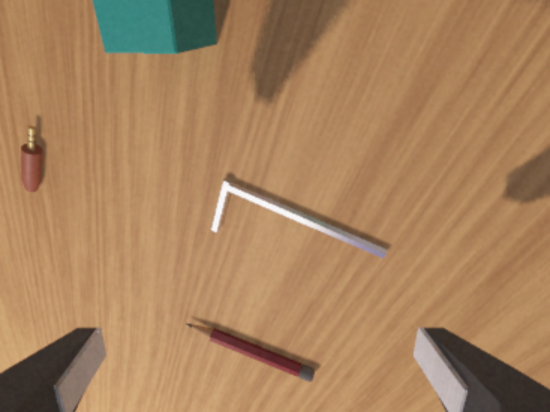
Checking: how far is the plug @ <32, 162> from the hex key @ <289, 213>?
5.6 inches

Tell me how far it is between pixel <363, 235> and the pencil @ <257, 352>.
4.2 inches

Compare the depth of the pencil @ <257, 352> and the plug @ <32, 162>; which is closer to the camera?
The plug

